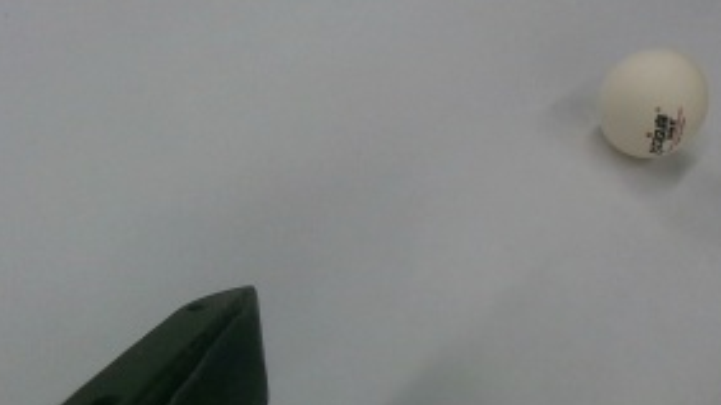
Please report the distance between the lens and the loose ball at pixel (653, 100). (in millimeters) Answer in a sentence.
The loose ball at pixel (653, 100) is at a depth of 193 mm.

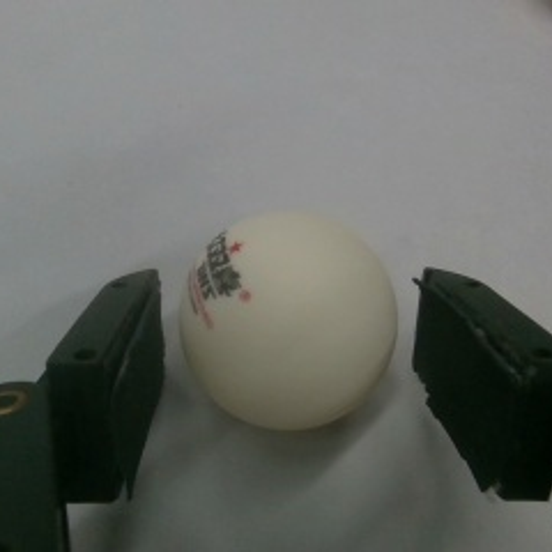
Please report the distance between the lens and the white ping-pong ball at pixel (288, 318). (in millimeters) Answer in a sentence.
The white ping-pong ball at pixel (288, 318) is at a depth of 77 mm.

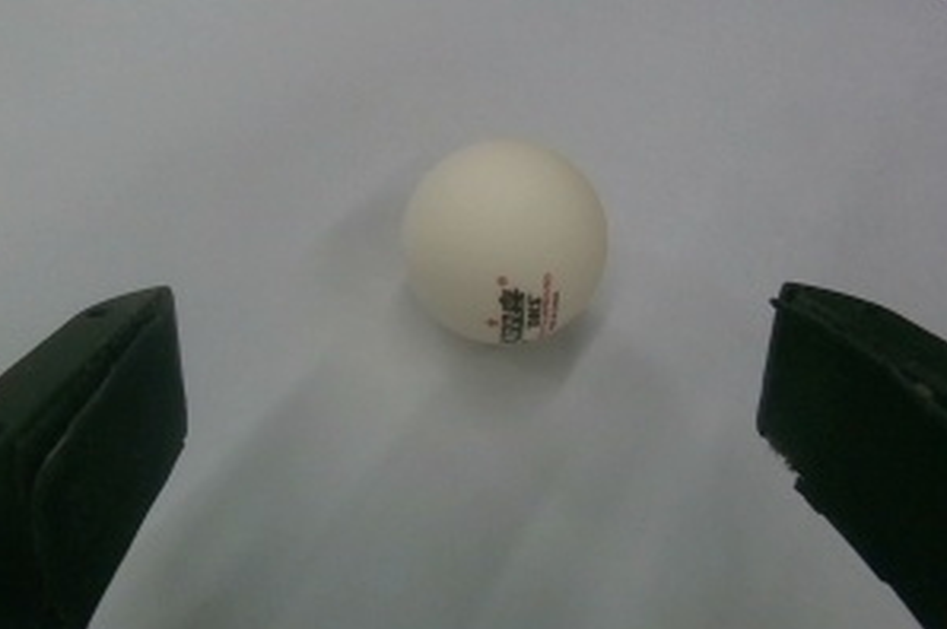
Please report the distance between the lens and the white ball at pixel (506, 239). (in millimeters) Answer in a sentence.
The white ball at pixel (506, 239) is at a depth of 119 mm.

